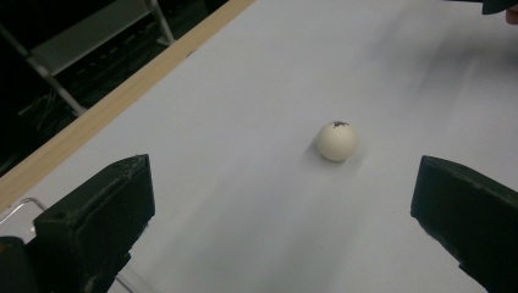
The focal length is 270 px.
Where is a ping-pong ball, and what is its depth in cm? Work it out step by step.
Location: (337, 139)
Edges: (317, 141), (357, 141)
Size in pixels = 357 − 317 = 40 px
Actual size ≈ 3.9 cm
Depth = focal length × actual size ÷ size in pixels = 270 × 3.9 ÷ 40 = 26.3 cm
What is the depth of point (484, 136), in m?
0.271
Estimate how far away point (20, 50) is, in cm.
120.7
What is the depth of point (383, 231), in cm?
23.2
